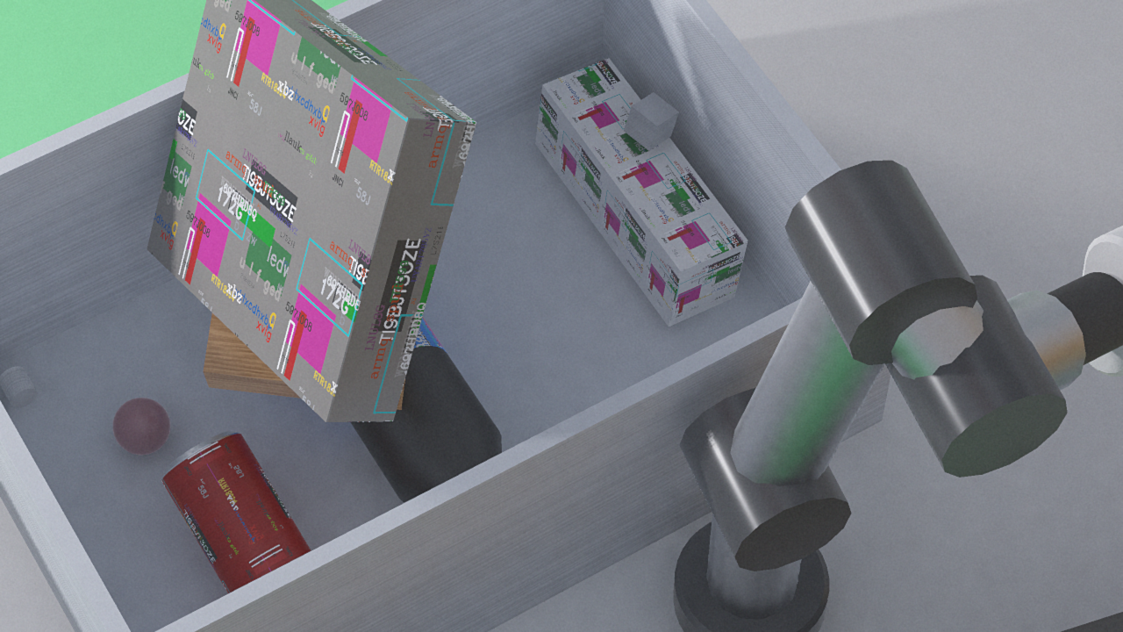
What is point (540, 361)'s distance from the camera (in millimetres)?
2117

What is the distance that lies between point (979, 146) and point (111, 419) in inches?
28.46

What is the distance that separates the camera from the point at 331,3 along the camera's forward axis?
11.371 feet

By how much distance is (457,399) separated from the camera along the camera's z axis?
2.004 m

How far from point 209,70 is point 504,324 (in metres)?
0.330

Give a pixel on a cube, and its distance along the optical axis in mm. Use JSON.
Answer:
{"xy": [651, 121], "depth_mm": 2108}

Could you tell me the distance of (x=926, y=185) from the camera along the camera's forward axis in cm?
220.8

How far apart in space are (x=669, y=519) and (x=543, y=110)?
360 millimetres

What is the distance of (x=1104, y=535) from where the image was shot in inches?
80.30

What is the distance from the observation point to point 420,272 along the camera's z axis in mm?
1806

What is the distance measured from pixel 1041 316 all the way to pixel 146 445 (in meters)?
0.699

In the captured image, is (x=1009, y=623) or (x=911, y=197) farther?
(x=1009, y=623)

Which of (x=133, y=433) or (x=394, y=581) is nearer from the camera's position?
(x=394, y=581)

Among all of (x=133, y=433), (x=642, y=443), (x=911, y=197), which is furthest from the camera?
(x=133, y=433)

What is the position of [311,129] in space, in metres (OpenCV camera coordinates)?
(-0.166, -0.124, 1.837)

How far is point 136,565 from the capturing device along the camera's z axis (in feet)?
6.639

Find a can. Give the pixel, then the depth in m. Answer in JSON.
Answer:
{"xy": [232, 510], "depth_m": 1.954}

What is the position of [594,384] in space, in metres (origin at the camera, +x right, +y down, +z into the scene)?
(0.025, 0.052, 2.106)

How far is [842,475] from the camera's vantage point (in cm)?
206.7
